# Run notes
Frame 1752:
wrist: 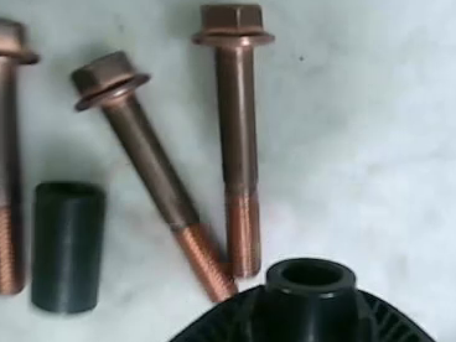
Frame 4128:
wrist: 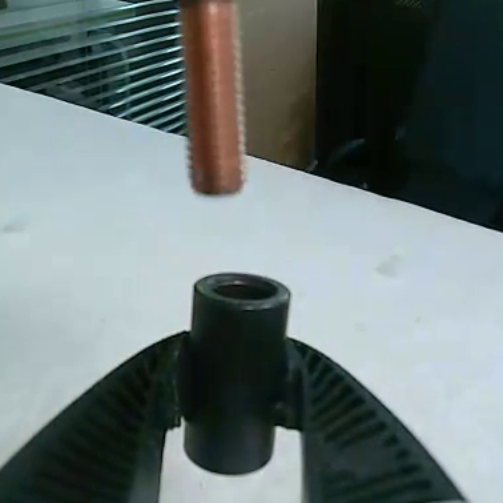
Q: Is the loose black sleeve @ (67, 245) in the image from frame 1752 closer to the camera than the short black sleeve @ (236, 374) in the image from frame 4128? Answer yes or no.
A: No.
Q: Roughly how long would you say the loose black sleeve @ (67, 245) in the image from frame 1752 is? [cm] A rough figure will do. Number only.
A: 3
